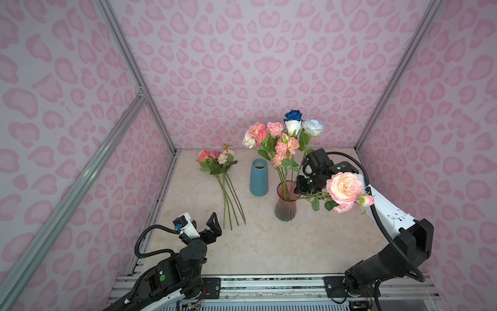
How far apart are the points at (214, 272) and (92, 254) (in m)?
0.44
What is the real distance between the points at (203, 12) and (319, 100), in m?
0.66
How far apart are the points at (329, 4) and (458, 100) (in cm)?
57.0
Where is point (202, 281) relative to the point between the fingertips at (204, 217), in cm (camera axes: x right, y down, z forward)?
1.2, 19.9, -7.6
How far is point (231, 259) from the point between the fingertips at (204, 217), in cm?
23.9
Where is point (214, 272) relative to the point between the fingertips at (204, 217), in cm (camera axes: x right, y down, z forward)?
2.6, 24.4, 5.7
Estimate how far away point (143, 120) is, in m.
0.97
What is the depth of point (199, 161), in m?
1.09
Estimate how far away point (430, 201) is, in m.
0.77
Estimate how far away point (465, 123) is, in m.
0.64
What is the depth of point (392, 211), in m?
0.46
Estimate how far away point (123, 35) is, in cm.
78.3
